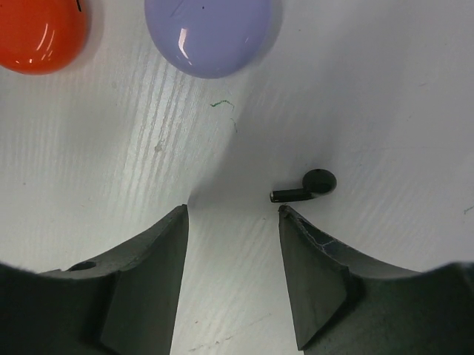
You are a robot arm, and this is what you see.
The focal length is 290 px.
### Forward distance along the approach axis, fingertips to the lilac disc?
Approximately 29 millimetres.

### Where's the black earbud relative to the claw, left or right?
Right.

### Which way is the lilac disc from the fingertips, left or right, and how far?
8 millimetres left.

